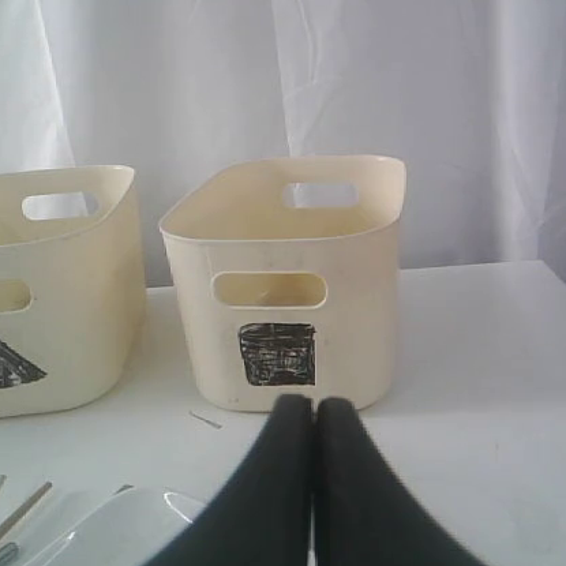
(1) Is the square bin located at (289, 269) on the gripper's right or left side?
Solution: left
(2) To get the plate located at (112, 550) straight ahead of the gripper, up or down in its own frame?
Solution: down
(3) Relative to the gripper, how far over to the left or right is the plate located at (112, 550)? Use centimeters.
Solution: left 11.7cm
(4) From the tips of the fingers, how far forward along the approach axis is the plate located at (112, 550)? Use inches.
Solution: 8.7in
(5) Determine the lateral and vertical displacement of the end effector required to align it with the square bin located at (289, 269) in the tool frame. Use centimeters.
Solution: left 1.2cm, then down 9.0cm
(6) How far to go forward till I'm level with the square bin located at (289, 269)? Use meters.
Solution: 0.327m
